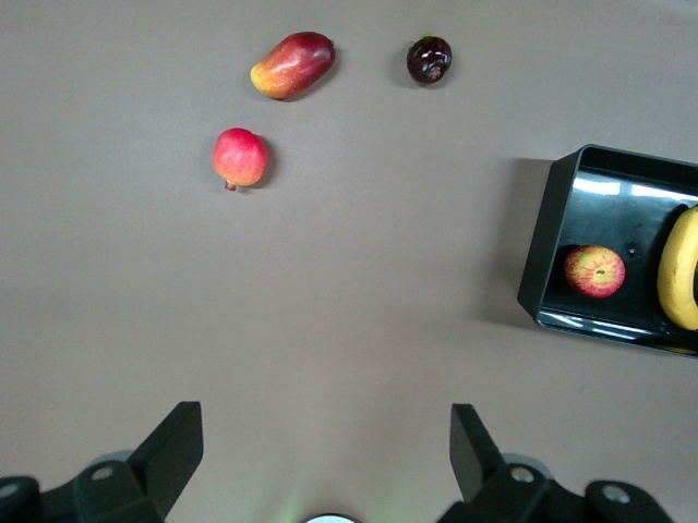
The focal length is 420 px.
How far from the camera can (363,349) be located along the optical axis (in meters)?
0.678

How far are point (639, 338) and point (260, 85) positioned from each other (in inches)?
26.79

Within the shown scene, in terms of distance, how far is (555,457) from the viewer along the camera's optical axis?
692mm

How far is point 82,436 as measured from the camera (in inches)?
28.64

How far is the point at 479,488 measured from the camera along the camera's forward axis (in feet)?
0.369

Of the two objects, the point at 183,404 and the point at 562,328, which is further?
the point at 562,328

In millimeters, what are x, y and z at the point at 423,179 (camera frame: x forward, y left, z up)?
(633, -106, 130)

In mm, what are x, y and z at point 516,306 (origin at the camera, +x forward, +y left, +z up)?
(658, -256, -63)

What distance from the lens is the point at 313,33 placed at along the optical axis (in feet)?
1.882

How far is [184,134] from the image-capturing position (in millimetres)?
639

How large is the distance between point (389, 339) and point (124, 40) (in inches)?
23.77

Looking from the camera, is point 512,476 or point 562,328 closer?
point 512,476

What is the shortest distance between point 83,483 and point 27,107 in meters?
0.755

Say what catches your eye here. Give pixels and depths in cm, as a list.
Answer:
- box wall (544, 240): 58.3 cm

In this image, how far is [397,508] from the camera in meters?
0.719

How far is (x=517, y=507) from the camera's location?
0.091m

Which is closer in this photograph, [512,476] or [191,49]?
[512,476]

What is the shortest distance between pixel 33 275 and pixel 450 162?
69.2 cm
